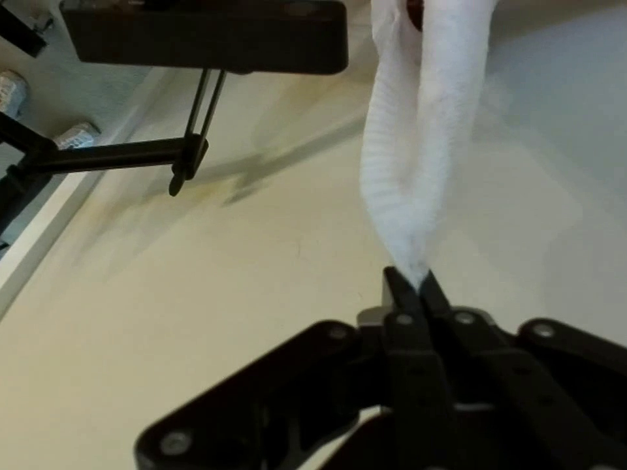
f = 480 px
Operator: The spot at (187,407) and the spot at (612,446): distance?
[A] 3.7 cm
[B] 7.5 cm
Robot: [B] 7.5 cm
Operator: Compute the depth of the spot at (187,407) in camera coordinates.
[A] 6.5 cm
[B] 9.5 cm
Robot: [B] 9.5 cm
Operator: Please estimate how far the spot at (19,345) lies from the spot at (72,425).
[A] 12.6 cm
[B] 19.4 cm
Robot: [B] 19.4 cm
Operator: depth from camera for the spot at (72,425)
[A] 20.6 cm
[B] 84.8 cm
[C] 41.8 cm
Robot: [C] 41.8 cm
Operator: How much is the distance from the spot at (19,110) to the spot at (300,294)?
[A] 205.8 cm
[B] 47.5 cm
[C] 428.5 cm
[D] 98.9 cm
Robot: [A] 205.8 cm
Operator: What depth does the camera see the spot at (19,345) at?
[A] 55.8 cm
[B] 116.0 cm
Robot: [A] 55.8 cm
